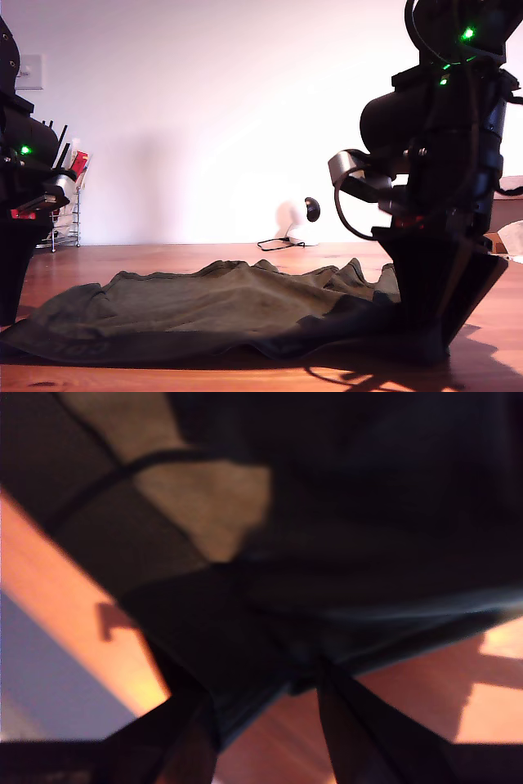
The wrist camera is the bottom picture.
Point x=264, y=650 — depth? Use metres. 0.137 m
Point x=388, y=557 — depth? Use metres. 0.116 m
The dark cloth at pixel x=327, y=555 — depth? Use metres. 0.120 m
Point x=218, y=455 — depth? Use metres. 0.119 m
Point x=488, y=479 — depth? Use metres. 0.101 m
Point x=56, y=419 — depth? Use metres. 0.129 m
